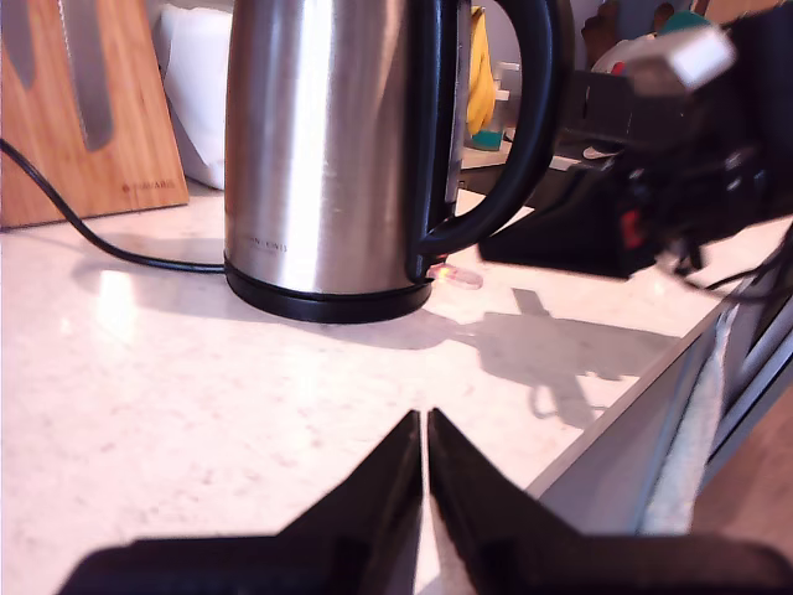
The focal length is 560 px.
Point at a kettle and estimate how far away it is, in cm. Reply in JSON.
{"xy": [348, 96], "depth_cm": 30.4}
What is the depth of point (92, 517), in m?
0.198
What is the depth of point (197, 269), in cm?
40.6
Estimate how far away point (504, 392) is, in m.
0.305
